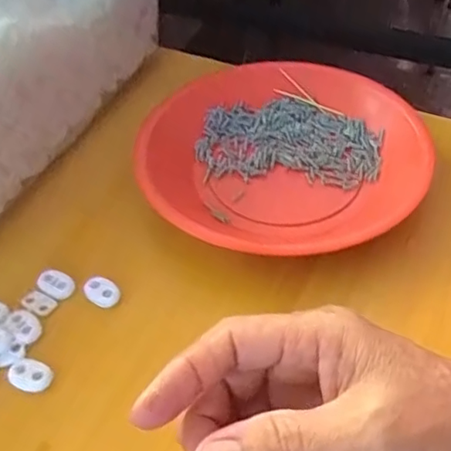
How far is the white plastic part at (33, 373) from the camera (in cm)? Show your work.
Edge pixels: (7, 375), (53, 375)
Real size ≈ 2.4 cm
Size in the image = 53 - 7 = 46 px
Focal length ≈ 580 px
Distance = focal length × real size / size in the image = 580 × 2.4 / 46 = 30.3 cm
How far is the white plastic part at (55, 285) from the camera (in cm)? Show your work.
Edge pixels: (39, 274), (72, 293)
Real size ≈ 2.2 cm
Size in the image = √((72 - 39)² + (293 - 274)²) = 38 px
Distance = focal length × real size / size in the image = 580 × 2.2 / 38 = 33.6 cm
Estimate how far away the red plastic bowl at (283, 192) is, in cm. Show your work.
Edge pixels: (134, 158), (435, 158)
Real size ≈ 21.0 cm
Size in the image = 435 - 134 = 301 px
Distance = focal length × real size / size in the image = 580 × 21.0 / 301 = 40.5 cm
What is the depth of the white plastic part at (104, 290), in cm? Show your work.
Edge pixels: (83, 292), (120, 292)
Real size ≈ 2.1 cm
Size in the image = 120 - 83 = 37 px
Distance = focal length × real size / size in the image = 580 × 2.1 / 37 = 32.9 cm
